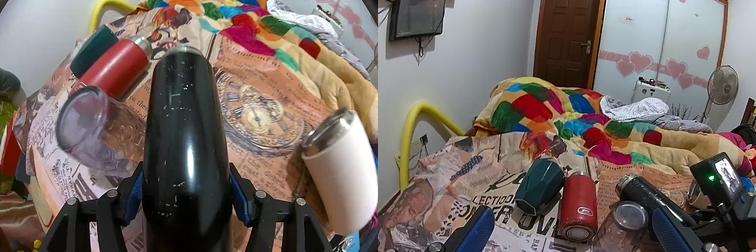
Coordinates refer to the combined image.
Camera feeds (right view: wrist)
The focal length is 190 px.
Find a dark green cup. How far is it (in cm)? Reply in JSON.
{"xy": [539, 190], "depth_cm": 30.5}
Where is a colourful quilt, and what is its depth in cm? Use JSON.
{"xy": [573, 118], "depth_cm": 92.0}
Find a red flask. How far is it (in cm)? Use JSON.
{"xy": [578, 210], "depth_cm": 26.8}
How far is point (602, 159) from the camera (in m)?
0.62
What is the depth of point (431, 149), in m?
1.11
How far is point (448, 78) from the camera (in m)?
1.12
